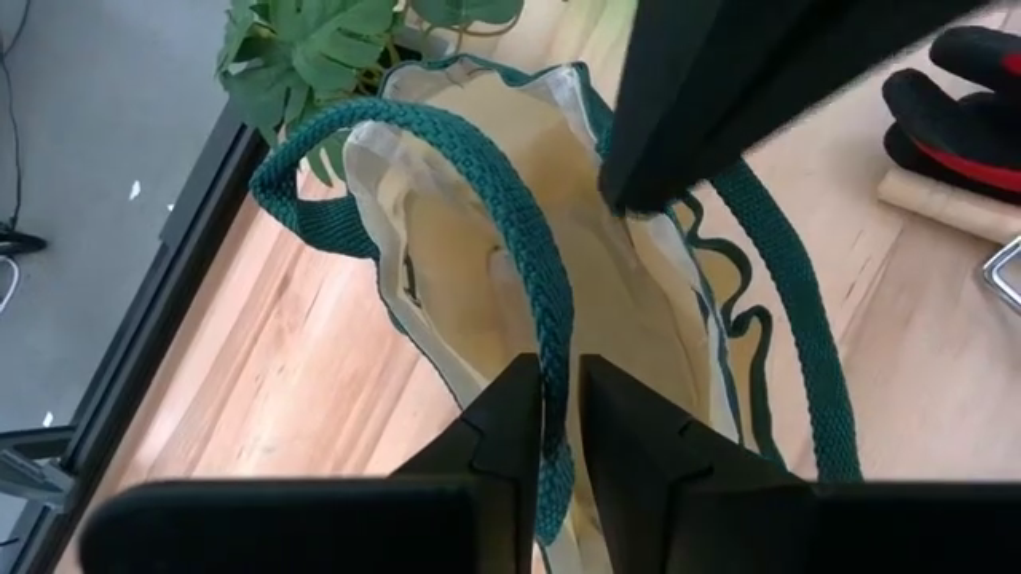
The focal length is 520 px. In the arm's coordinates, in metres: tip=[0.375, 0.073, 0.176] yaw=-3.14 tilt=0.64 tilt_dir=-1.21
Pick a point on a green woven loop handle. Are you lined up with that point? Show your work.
Green woven loop handle: at (549, 354)
Going straight down, the gripper lands at: (562, 381)
Error right in the image ≈ 0.000 m
Error up in the image ≈ 0.004 m
Image right, in the arm's axes = (cos(yaw), sin(yaw)) = (cos(-3.14), sin(-3.14)) = (-1.000, -0.002)
Image up, in the arm's axes = (-sin(yaw), cos(yaw)) = (0.002, -1.000)
Move = error right × image right + error up × image up = 0.000 × (-1.000, -0.002) + 0.004 × (0.002, -1.000) = (0.000, -0.004) m
Goal = tip + move = (0.375, 0.073) + (0.000, -0.004) = (0.375, 0.069) m
Distance to move = √(0.000² + (-0.004)²) = 0.004 m
Lined up (within 0.02 m)? 0.004 < 0.02, so yes
